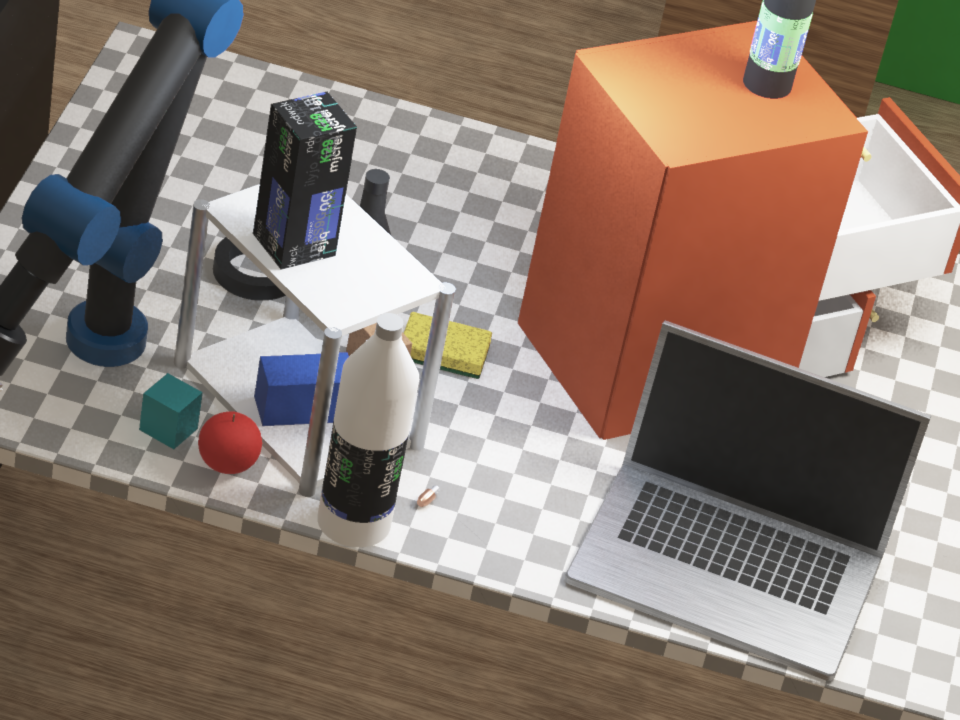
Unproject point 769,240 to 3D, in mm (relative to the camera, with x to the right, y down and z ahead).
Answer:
(348, -144, 3810)

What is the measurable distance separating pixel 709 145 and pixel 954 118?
2.419m

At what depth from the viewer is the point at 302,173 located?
11.773ft

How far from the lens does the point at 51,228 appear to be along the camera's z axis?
354.4 centimetres

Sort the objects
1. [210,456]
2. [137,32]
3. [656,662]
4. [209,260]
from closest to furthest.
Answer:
[210,456] → [209,260] → [137,32] → [656,662]

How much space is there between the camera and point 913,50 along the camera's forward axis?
6000 mm

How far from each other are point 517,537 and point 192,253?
514 mm

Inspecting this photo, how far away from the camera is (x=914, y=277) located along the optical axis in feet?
13.167

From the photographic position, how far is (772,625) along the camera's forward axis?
12.140ft

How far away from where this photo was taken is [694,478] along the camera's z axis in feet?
12.631

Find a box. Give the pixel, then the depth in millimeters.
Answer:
(304, 179), 3597 millimeters

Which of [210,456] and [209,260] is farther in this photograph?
[209,260]

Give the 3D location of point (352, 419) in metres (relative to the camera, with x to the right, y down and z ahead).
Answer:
(-0.144, 0.067, 3.588)

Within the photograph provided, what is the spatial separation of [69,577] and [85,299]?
878mm

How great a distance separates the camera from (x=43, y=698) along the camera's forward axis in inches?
179.06

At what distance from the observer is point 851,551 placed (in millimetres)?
3818

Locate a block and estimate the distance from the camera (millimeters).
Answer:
(291, 388), 3792 millimeters

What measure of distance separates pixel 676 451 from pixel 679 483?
44 mm
